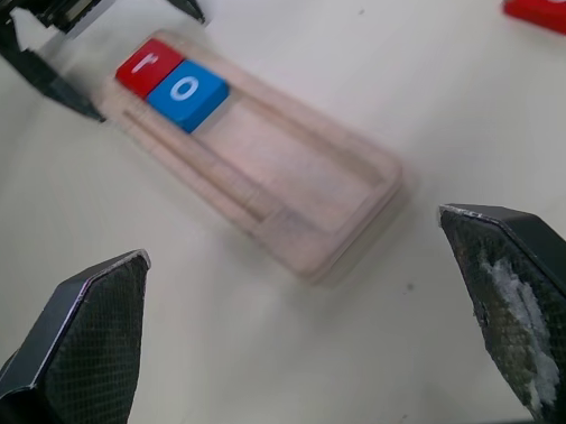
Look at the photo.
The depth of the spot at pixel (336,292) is 16.7 cm.
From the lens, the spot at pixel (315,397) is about 15.1 cm away.
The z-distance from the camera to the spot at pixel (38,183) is 21.4 cm.
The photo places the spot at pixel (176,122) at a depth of 21.3 cm.
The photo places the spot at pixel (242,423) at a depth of 15.1 cm.
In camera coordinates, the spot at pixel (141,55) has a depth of 23.7 cm.
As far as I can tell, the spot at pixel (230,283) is 17.5 cm from the camera.
